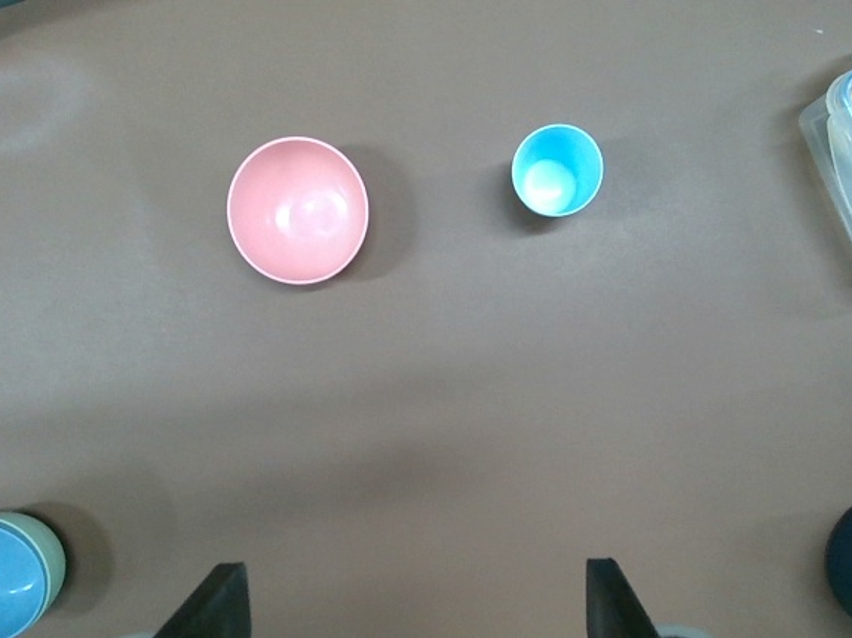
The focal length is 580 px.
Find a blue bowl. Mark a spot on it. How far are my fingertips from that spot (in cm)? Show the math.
Where the fingertips would meet: pixel (419, 567), depth: about 16.4 cm
Blue bowl: pixel (558, 162), depth: about 54.4 cm
Forward = object depth - fingertip depth = 54.4 - 16.4 = 38.0 cm
Right of the fingertips: about 10.7 cm
Down from the fingertips: about -24.6 cm
Total distance = sqrt(forward^2 + right^2 + down^2) = sqrt(38.0^2 + 10.7^2 + (-24.6)^2) = 46.5 cm
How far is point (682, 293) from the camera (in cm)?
56.4
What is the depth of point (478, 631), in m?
0.622
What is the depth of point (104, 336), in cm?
61.3
